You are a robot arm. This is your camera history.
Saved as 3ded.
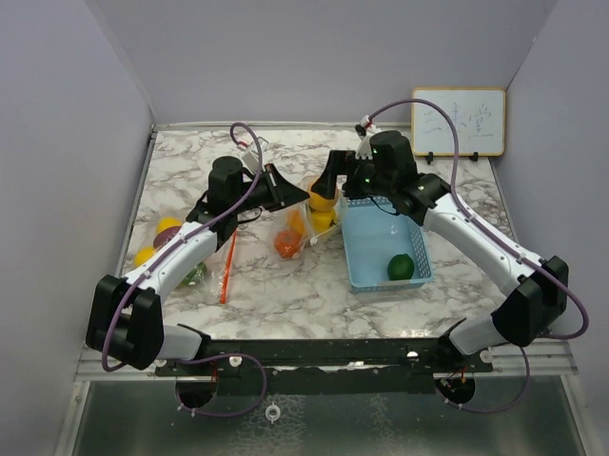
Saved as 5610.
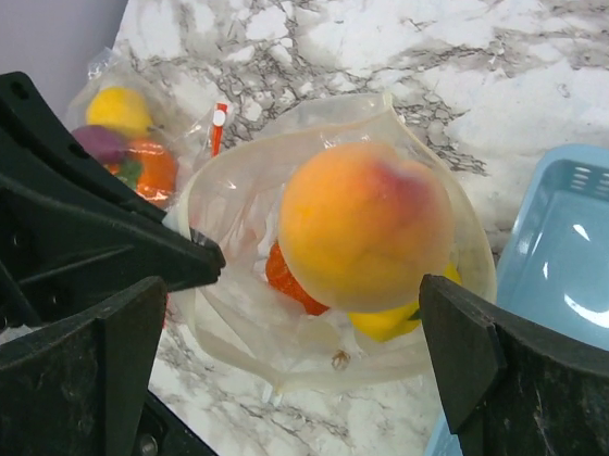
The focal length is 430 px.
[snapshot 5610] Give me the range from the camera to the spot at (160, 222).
183 millimetres

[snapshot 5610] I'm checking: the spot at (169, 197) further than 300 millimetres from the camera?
yes

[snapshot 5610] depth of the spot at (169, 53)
552 millimetres

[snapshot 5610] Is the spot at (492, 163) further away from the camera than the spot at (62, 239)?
yes

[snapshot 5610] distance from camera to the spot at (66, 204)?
165 millimetres

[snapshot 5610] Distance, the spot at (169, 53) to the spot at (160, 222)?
446 millimetres

